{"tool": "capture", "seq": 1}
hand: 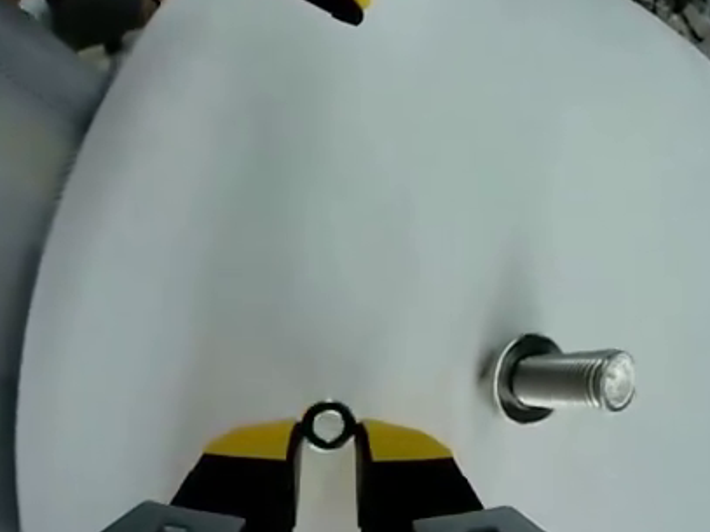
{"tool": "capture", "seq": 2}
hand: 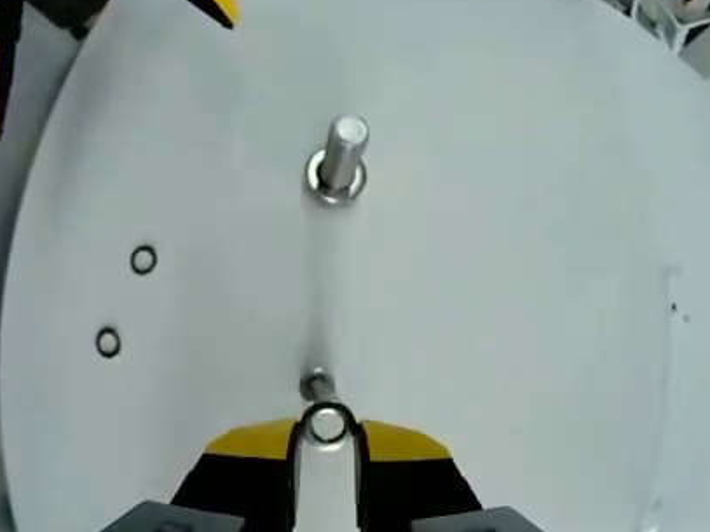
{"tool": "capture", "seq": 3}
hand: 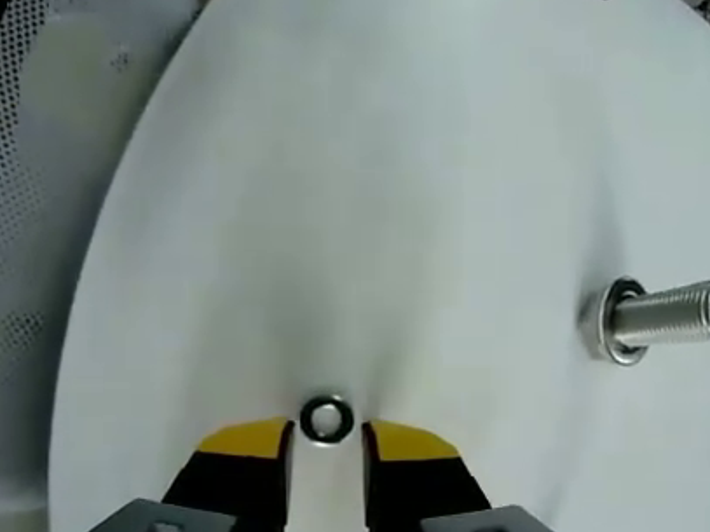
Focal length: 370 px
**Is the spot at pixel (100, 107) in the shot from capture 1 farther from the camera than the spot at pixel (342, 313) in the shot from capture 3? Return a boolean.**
True

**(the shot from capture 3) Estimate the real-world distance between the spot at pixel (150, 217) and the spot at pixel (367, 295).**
9.1 cm

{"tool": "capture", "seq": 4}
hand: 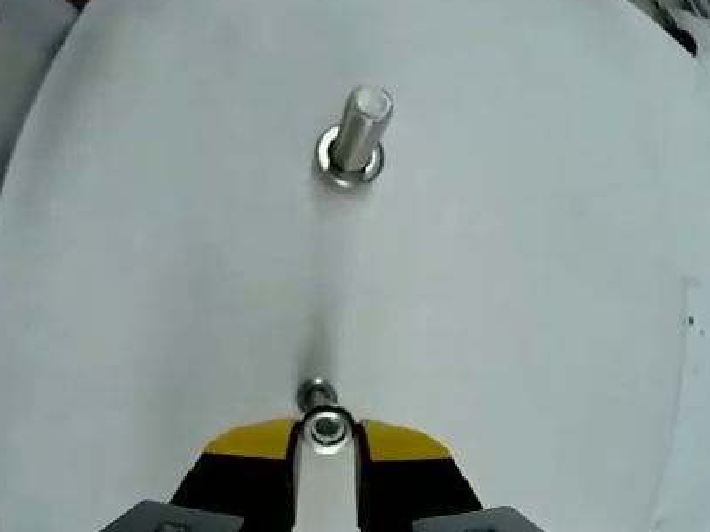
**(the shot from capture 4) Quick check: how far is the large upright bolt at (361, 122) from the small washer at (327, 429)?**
11.7 cm

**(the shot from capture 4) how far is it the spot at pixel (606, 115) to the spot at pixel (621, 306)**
16.7 cm

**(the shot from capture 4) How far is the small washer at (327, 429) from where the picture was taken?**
12.2 cm

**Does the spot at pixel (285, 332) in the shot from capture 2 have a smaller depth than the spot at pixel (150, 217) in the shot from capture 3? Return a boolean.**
False

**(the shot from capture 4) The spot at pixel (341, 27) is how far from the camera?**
21.6 cm

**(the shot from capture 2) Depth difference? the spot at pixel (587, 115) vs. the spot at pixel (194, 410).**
10.6 cm

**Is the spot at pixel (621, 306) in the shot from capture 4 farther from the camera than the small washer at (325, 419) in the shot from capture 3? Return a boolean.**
True

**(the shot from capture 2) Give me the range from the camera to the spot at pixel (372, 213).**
22.7 cm

